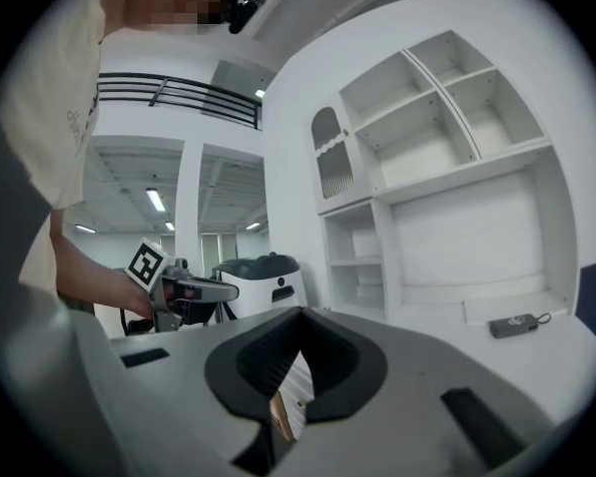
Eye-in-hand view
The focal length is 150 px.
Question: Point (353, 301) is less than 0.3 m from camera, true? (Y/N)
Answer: N

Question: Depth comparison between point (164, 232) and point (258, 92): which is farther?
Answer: Comparing point (258, 92) and point (164, 232), the more distant object is point (164, 232).

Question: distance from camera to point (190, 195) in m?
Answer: The range from the camera to point (190, 195) is 1.27 m.

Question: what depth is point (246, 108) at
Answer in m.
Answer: Point (246, 108) sits 1.96 m from the camera.

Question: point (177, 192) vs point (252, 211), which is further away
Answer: Between point (177, 192) and point (252, 211), the one lying at greater depth is point (252, 211).

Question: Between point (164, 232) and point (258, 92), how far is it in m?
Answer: From point (258, 92) to point (164, 232) it is 6.21 m.

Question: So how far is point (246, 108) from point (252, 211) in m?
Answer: The segment joining point (246, 108) and point (252, 211) has a length of 3.29 m.

